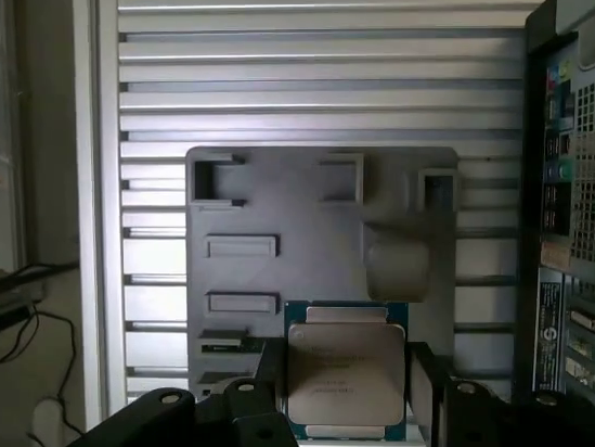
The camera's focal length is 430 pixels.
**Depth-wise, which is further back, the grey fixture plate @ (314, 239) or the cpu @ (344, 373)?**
My answer is the grey fixture plate.

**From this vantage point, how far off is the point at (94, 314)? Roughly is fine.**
Looks like 36 centimeters.

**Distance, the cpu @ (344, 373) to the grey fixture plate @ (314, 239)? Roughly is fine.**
I get 20 centimeters.

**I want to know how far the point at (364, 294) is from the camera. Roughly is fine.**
34 centimeters or so.

